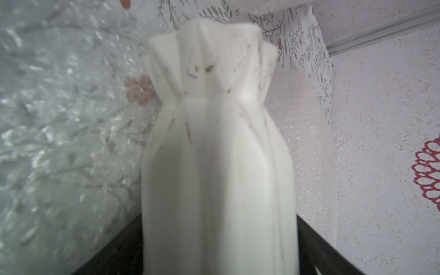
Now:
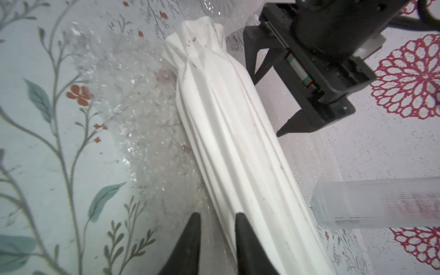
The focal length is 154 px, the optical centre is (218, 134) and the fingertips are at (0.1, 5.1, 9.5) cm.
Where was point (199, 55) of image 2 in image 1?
[208, 106]
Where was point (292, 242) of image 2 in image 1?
out of view
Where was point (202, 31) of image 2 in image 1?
[233, 58]
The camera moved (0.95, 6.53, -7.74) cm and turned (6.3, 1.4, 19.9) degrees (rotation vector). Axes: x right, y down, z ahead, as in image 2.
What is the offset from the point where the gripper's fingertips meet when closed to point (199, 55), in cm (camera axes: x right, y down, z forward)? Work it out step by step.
Same point in image 1: (208, 106)
Lens distortion: small
Without the rotation = (208, 106) rotated by (-6.3, -1.4, -19.9) degrees = (198, 128)
Parallax in y = 128 - 55 = 73 px
Pixels from centre = 128 - 134 = -6 px
Depth = (focal length · move down - pixels from centre · move ahead) / parallax = (154 · 6.53 - (-6) · (-7.74)) / 73 = (1005.62 - 46.44) / 73 = 959.18 / 73 = 13.1 cm
Right of the camera ≈ -1.6 cm
Down from the camera ≈ -6.4 cm
Offset = (right, down, depth) - fingertips = (-1.6, -6.4, 13.1) - (0.1, 5.1, 9.5) = (-1.7, -11.5, 3.6) cm
Would closing now pinch that exact spot? no
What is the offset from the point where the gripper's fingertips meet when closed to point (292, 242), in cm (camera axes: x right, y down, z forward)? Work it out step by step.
Same point in image 1: out of view, so can't triangulate
Estimated depth ≈ 11.0 cm
Right of the camera ≈ 5.3 cm
Down from the camera ≈ 7.2 cm
Offset = (right, down, depth) - fingertips = (5.3, 7.2, 11.0) - (0.1, 5.1, 9.5) = (5.2, 2.1, 1.5) cm
Would closing now pinch that exact spot? no
